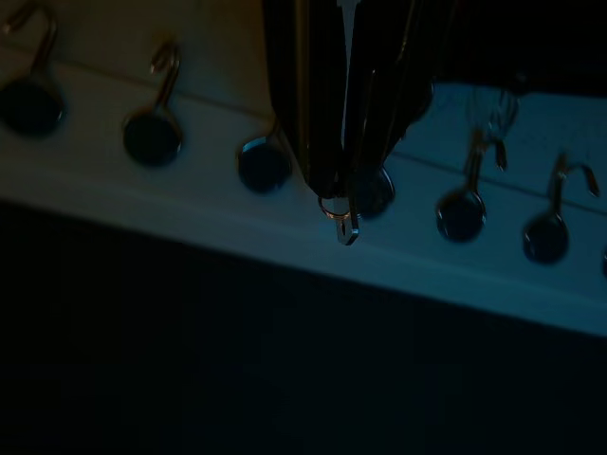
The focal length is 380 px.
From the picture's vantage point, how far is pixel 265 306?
0.153 meters

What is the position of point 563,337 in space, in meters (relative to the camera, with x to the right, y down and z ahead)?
(0.115, 0.046, 0.165)

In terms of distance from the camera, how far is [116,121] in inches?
5.09

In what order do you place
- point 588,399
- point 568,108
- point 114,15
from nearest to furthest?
point 114,15 → point 568,108 → point 588,399

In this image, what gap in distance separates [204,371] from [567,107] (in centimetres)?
17.8

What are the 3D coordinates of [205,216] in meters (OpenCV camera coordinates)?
(-0.037, -0.006, 0.142)

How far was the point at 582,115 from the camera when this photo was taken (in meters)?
0.146

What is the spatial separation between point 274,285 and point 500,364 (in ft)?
0.349

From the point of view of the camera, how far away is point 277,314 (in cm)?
15.4

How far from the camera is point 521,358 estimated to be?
0.544 ft

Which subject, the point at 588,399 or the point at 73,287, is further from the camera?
the point at 588,399

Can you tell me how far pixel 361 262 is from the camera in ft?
0.496

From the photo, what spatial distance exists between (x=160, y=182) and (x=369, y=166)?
85 mm

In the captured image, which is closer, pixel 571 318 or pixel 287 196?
pixel 287 196

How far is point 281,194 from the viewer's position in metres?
0.142

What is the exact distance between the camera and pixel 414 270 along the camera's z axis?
0.154 m

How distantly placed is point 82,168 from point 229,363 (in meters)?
0.093
